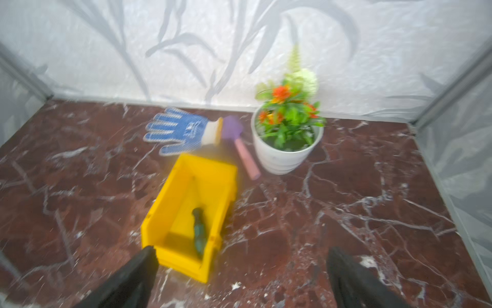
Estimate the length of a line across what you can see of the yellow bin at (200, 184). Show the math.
Actual size ≈ 12.9 cm
Opposite edges: (155, 199), (222, 225)
Size in pixels = √((222 − 155)² + (225 − 199)²) = 72 px
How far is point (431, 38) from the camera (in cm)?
36.4
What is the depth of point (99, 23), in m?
0.429
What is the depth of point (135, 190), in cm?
40.5
